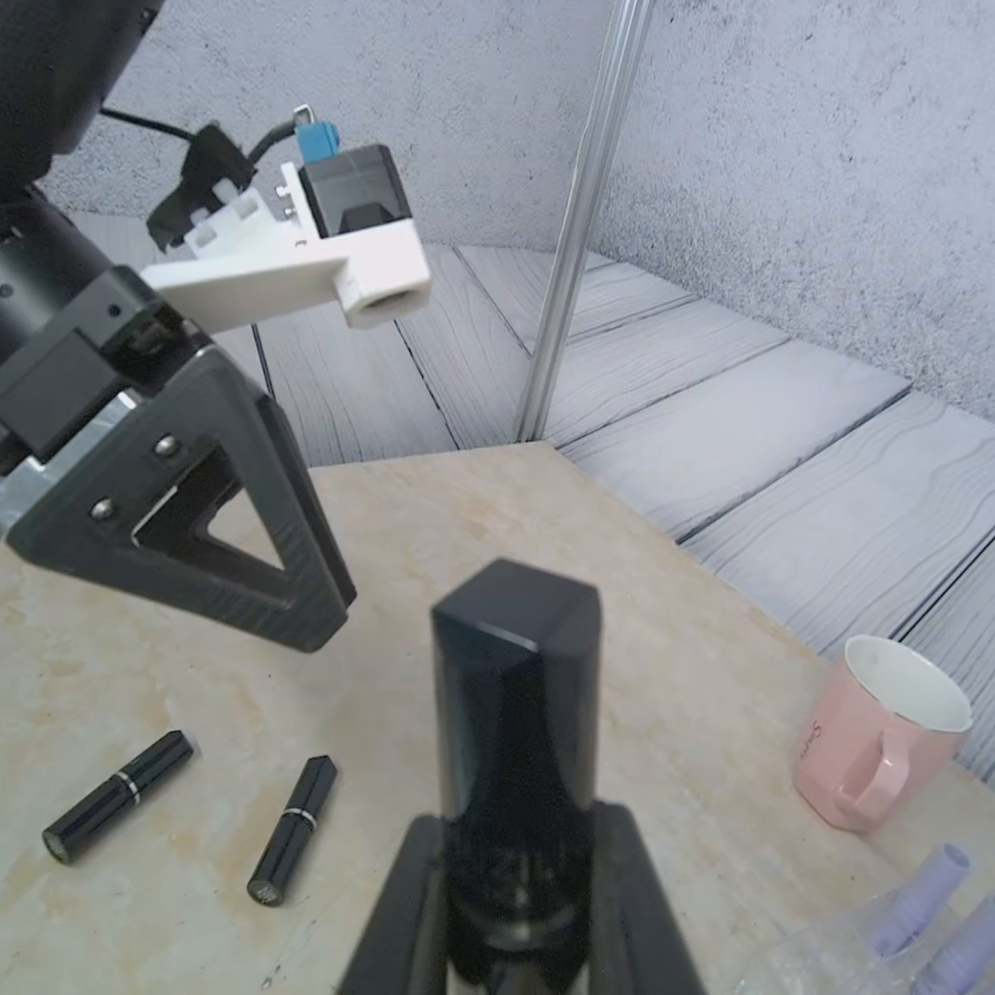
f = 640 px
<question>Guess the length of the pink mug. Tell me briefly.</question>
<answer>That's around 5.0 in.</answer>
